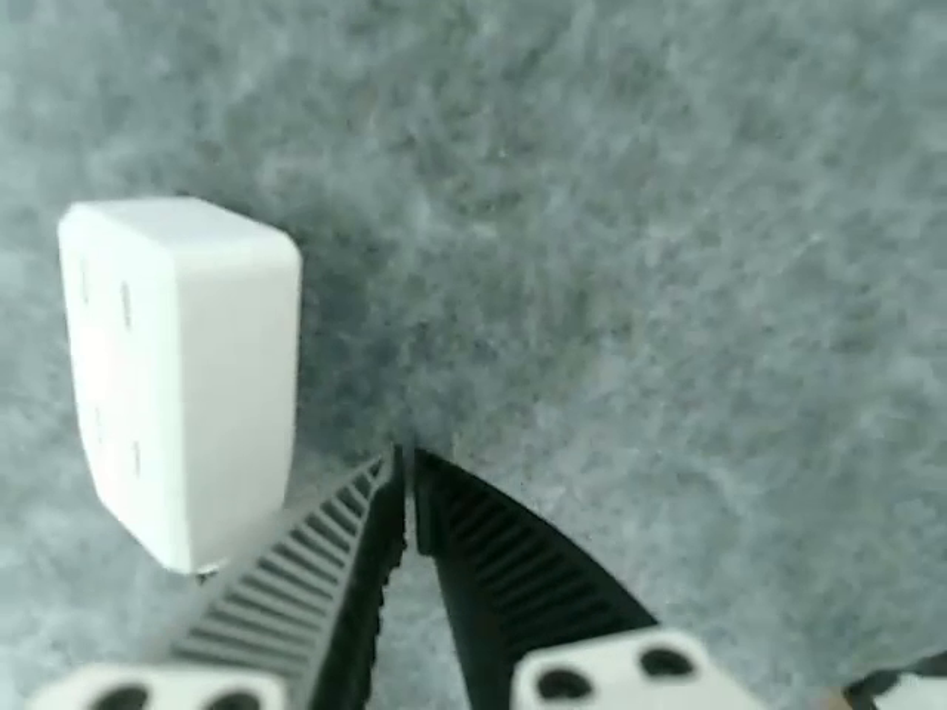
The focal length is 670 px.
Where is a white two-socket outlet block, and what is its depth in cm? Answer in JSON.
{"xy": [182, 287], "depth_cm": 7.9}
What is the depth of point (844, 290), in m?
0.113
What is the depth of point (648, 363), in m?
0.116
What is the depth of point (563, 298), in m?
0.111
